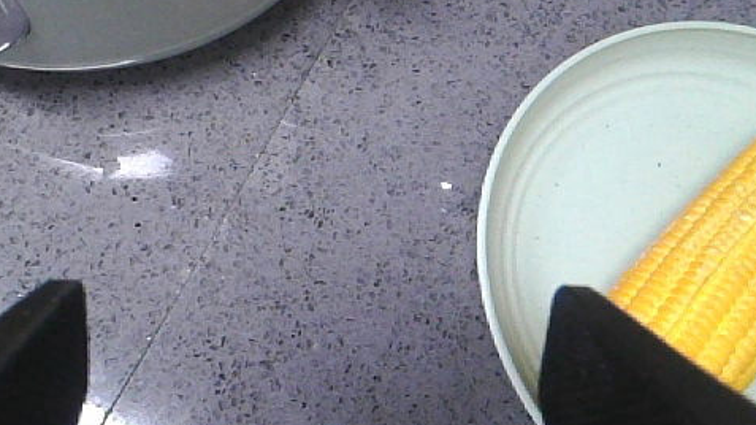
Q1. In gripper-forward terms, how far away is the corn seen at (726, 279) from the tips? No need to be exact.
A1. 5 inches

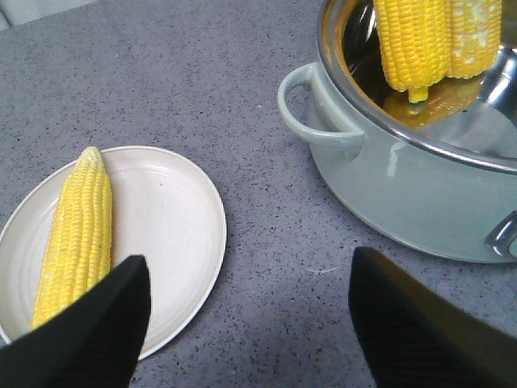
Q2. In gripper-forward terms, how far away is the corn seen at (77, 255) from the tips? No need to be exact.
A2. 6 inches

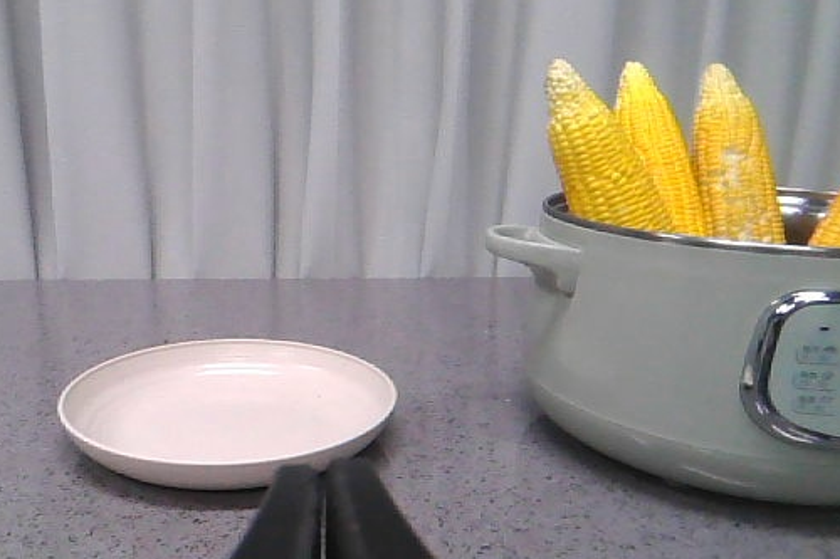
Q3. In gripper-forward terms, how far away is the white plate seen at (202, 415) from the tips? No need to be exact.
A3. 14 inches

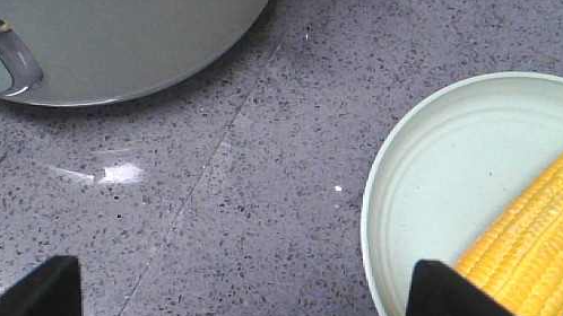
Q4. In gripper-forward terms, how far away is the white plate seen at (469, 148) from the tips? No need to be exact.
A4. 8 inches

